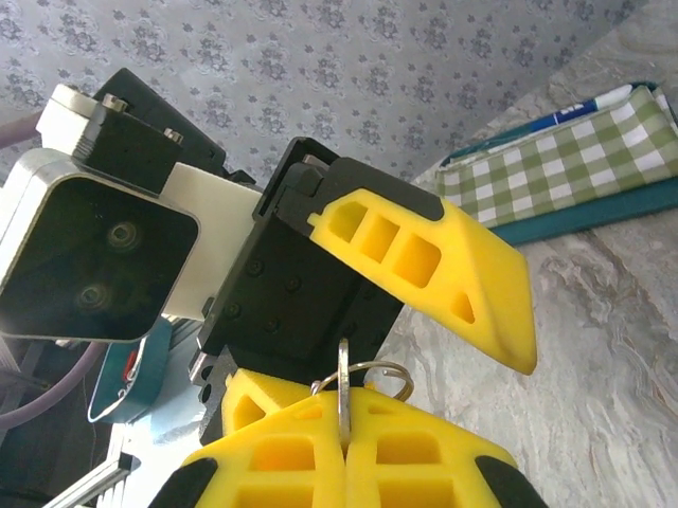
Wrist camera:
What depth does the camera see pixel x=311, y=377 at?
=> about 15.0 centimetres
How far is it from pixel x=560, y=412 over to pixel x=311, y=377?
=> about 35.2 centimetres
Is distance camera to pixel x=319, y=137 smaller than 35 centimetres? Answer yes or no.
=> no
